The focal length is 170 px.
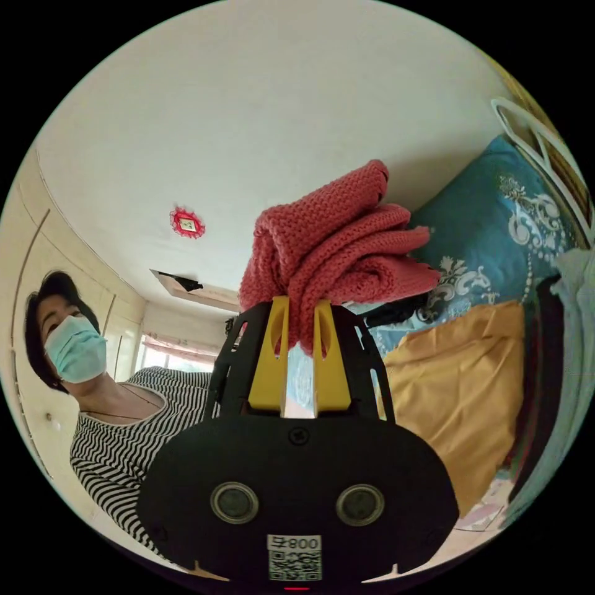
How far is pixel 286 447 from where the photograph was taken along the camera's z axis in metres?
0.041

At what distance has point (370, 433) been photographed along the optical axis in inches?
1.74

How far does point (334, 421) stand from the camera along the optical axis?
0.159 feet

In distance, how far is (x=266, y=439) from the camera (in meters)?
0.043

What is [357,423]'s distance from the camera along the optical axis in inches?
1.88

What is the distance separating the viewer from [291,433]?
1.79 inches

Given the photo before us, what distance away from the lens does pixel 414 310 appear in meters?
0.488
